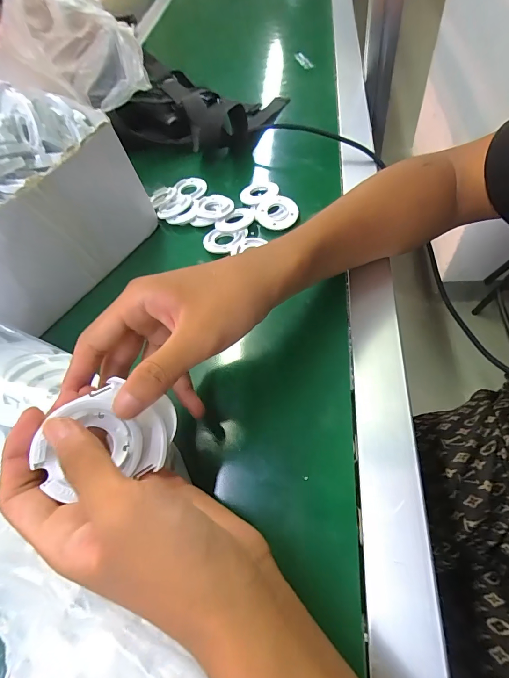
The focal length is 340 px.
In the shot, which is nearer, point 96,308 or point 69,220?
point 69,220

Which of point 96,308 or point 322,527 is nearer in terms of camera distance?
point 322,527

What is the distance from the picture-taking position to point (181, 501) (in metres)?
0.146

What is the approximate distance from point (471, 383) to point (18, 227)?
1.380 meters

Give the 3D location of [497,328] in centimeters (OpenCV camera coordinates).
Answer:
(93.2, -4.0, 126.9)

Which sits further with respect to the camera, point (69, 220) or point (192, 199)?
point (192, 199)

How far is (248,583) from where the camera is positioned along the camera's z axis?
13.9 cm

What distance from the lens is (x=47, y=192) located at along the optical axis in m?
0.267

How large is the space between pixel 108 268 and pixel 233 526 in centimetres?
29.1

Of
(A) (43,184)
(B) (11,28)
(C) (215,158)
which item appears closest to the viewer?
(A) (43,184)

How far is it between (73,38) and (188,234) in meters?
0.256

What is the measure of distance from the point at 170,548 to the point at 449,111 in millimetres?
1488

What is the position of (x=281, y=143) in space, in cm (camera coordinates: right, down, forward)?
(3.5, -24.8, 42.7)

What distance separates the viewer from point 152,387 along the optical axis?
178mm

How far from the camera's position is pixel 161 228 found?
0.392m

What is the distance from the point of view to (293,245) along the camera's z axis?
0.720 ft

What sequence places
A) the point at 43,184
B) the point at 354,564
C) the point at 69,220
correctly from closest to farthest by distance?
the point at 354,564, the point at 43,184, the point at 69,220

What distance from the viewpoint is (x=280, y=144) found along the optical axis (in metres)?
0.428

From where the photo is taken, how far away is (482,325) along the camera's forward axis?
1.286m

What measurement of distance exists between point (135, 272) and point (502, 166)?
34.3 centimetres

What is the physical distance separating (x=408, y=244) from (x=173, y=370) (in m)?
0.238

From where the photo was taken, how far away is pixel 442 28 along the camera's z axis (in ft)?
3.619

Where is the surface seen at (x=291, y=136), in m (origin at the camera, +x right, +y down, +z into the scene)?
(0.047, -0.252, 0.418)
